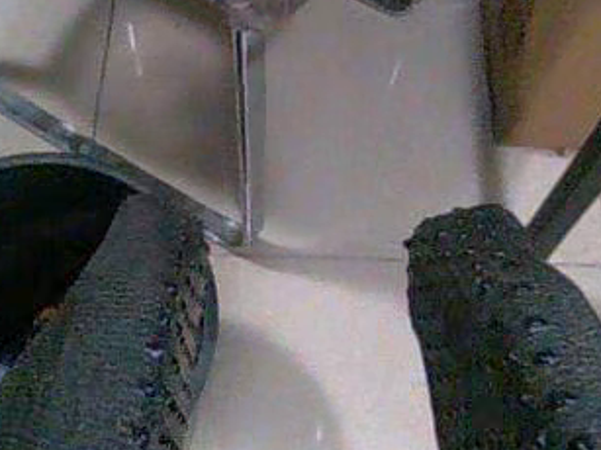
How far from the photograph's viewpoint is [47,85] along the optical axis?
870 millimetres

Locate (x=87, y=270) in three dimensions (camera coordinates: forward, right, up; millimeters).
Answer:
(82, -23, -5)

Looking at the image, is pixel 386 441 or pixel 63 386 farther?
pixel 386 441

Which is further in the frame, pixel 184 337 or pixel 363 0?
pixel 363 0

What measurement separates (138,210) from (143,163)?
0.764m

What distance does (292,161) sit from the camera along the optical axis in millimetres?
856

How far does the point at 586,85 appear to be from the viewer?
0.763 m

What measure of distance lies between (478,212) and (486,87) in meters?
0.842

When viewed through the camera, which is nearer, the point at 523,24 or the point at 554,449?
the point at 554,449

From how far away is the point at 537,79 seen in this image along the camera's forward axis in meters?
0.773

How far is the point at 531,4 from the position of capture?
77.8 cm

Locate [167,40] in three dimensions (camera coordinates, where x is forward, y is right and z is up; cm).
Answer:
(90.4, -15.7, 21.6)

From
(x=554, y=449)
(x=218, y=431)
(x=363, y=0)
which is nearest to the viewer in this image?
(x=554, y=449)

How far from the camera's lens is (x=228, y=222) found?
2.670ft

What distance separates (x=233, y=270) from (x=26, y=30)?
0.387 meters

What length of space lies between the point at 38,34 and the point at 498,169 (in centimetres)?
54.7

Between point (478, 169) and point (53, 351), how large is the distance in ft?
2.713

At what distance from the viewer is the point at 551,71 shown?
747 mm

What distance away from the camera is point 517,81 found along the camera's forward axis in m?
0.819

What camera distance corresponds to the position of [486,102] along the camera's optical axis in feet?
2.945

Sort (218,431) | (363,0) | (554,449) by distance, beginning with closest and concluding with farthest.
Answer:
(554,449)
(218,431)
(363,0)

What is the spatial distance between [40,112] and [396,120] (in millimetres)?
396

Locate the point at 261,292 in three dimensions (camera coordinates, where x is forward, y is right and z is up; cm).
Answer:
(79.3, -4.1, -6.7)
